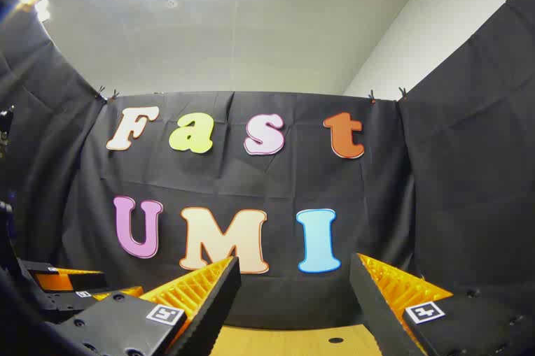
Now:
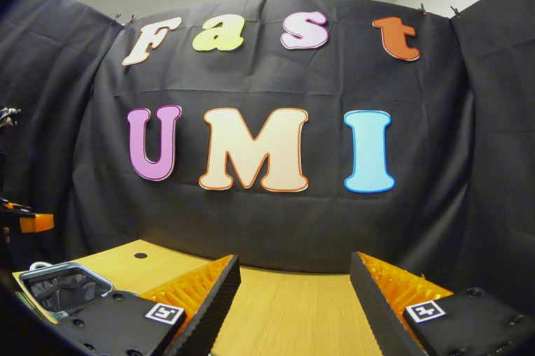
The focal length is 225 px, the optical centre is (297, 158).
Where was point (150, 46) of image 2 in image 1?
[131, 134]
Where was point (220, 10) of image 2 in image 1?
[193, 105]
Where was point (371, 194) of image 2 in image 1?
[321, 273]
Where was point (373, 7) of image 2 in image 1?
[325, 103]
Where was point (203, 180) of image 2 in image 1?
[183, 262]
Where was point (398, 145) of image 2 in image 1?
[342, 234]
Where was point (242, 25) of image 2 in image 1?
[211, 127]
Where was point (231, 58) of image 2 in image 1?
[202, 160]
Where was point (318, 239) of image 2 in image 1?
[280, 310]
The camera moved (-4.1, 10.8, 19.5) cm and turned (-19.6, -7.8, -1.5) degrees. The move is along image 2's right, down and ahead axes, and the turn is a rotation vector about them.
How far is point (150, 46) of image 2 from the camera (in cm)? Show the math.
Same point in image 1: (131, 134)
Lens distortion: too large to triangulate
Depth ≈ 79.9 cm
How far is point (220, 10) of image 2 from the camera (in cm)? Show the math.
Same point in image 1: (193, 105)
Lens distortion: too large to triangulate
Depth ≈ 82.8 cm
